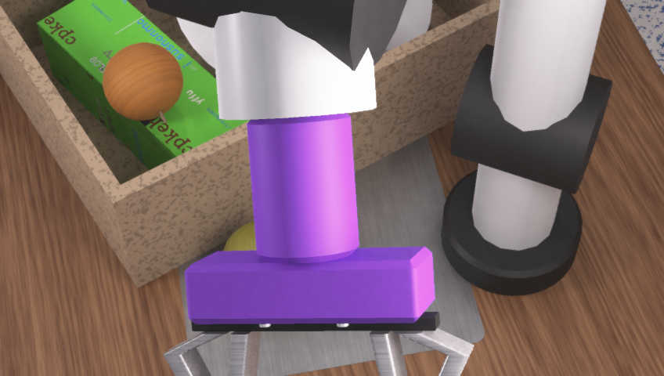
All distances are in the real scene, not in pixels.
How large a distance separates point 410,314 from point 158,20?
720 millimetres

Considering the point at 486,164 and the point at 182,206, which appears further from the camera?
the point at 182,206

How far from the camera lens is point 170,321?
0.948 m

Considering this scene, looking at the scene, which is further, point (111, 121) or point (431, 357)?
point (111, 121)

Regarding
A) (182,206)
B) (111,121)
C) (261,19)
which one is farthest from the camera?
(111,121)

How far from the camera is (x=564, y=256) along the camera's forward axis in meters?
0.937

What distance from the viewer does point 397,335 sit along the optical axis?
506 millimetres

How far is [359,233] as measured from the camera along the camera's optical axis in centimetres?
99.3

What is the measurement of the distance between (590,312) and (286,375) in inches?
9.71

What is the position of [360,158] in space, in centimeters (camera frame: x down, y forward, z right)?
(-2.5, 102.0, 2.5)

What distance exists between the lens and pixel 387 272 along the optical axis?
0.479 meters

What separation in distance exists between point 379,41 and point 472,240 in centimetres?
46.8

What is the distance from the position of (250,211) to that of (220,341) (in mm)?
113

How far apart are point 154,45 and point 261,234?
1.589 feet

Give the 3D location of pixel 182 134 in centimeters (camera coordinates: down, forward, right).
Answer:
(-4.4, 96.4, -12.1)

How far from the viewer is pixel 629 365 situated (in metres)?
0.918

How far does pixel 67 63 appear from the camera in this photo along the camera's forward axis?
40.88 inches

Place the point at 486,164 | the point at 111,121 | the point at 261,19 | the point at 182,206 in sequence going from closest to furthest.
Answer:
the point at 261,19, the point at 486,164, the point at 182,206, the point at 111,121

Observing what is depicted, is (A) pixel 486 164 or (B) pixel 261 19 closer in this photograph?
(B) pixel 261 19

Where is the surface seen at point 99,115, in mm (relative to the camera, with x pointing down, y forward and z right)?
(-64, 1053, -206)

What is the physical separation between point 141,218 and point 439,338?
1.486ft

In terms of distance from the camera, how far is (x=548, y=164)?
824mm

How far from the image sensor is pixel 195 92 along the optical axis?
99.0cm
